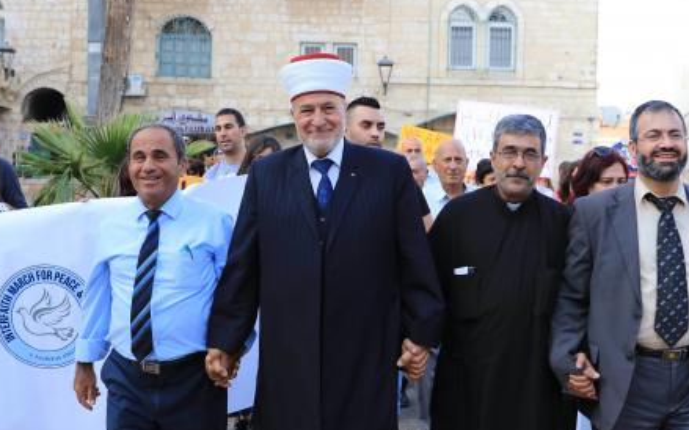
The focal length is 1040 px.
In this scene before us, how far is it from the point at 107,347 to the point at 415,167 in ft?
12.0

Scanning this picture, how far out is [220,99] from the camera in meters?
31.1

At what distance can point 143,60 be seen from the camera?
104 feet

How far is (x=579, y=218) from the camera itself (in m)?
3.96

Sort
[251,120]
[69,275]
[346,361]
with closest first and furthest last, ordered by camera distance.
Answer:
[346,361]
[69,275]
[251,120]

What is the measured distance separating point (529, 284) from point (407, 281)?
1.49ft

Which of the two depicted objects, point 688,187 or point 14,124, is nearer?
point 688,187

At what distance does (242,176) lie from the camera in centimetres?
645

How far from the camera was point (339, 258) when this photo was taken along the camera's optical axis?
383 cm

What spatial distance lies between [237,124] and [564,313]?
430 centimetres

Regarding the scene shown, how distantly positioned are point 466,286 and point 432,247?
0.88 ft

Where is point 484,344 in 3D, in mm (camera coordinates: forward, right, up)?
(3864, 520, -483)

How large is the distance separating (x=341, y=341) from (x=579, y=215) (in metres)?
1.03

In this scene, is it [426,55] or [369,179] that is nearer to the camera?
[369,179]

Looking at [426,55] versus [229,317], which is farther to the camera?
[426,55]

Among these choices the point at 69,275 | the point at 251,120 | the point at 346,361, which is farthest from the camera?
the point at 251,120

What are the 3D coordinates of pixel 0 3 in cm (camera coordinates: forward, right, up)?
(3209, -1043, 639)

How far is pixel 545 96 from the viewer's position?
31.3 metres

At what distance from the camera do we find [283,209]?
12.9 ft

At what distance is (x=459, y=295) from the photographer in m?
3.95

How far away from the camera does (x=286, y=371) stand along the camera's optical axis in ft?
12.6

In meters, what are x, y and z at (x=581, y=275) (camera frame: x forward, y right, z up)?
(3.91, 0.89, -0.23)

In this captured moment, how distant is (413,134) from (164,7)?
21629 millimetres
